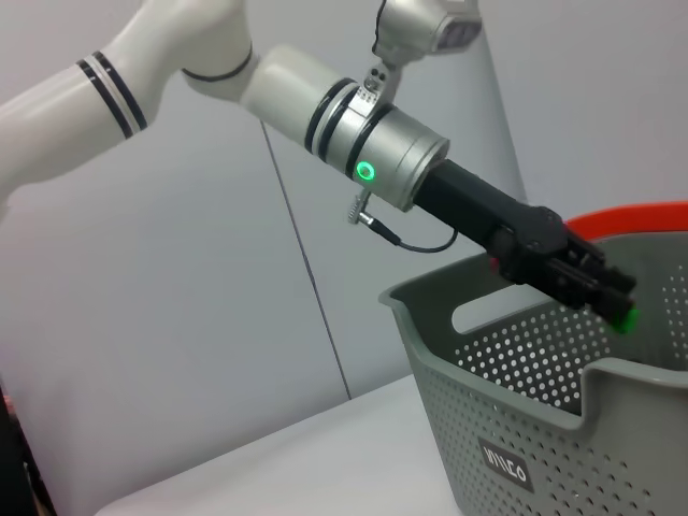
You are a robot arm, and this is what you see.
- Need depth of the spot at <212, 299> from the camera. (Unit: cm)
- Roughly 85.3cm
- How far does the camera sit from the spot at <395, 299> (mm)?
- Roughly 551mm
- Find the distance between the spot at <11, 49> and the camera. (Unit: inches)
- Roughly 29.5in
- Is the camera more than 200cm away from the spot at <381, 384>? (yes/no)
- No
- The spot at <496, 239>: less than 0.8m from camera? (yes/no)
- Yes
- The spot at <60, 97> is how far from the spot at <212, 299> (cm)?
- Roughly 43.5cm
